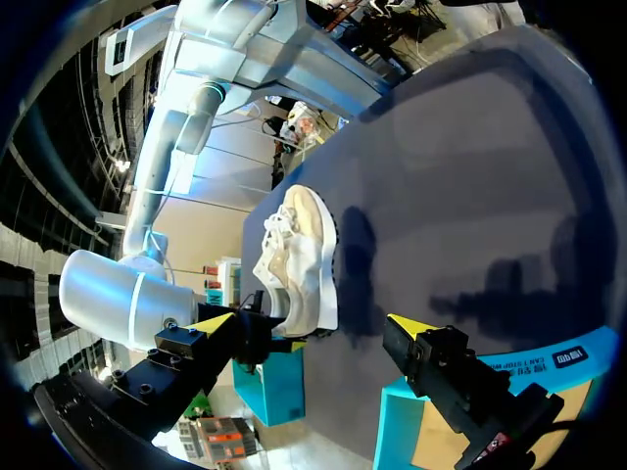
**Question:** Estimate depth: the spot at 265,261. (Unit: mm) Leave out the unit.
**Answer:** 336

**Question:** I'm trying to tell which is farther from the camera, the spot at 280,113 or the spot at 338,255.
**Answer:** spot at 280,113

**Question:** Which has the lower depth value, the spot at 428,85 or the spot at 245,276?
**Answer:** spot at 428,85

